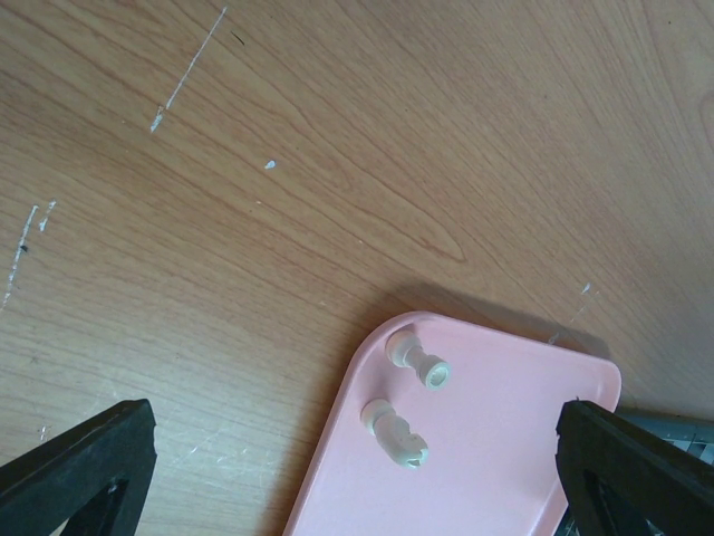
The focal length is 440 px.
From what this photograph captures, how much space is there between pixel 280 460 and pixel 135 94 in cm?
16.3

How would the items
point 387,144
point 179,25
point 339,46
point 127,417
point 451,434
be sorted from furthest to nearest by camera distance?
point 451,434 > point 387,144 > point 339,46 > point 179,25 > point 127,417

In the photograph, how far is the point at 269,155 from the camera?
0.527 feet

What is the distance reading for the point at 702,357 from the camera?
37.1 cm

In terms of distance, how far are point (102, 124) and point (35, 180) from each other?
2.6cm

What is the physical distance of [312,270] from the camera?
0.182 metres

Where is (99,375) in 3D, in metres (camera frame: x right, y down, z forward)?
(-0.091, 0.038, 0.156)

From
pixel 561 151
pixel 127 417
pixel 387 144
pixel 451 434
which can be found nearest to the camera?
pixel 127 417

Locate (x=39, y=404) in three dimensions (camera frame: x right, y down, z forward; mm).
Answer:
(-108, 47, 149)

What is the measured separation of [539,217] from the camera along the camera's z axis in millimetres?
233

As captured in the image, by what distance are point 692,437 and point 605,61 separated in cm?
33.4

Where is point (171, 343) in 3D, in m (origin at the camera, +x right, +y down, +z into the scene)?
(-0.069, 0.028, 0.164)

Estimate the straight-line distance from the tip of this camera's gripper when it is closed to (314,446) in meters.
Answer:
0.126

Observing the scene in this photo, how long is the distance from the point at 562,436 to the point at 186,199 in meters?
0.133

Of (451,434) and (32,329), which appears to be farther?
(451,434)

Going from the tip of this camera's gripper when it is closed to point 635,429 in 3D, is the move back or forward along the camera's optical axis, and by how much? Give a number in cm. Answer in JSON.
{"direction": "back", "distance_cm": 2.0}

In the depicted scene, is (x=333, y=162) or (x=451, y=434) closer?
(x=333, y=162)

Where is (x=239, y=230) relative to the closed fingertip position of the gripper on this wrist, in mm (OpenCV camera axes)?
(-43, -49, 68)

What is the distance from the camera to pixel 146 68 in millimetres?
136

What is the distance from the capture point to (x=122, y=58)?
0.433ft

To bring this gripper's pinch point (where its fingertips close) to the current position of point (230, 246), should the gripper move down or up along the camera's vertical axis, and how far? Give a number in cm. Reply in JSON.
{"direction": "up", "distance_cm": 4.3}

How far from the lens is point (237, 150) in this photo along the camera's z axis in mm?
155

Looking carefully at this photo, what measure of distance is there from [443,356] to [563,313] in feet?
0.307

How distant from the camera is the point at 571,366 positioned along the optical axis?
28.0 centimetres

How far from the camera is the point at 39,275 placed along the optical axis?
139 millimetres

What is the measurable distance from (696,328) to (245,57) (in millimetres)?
394
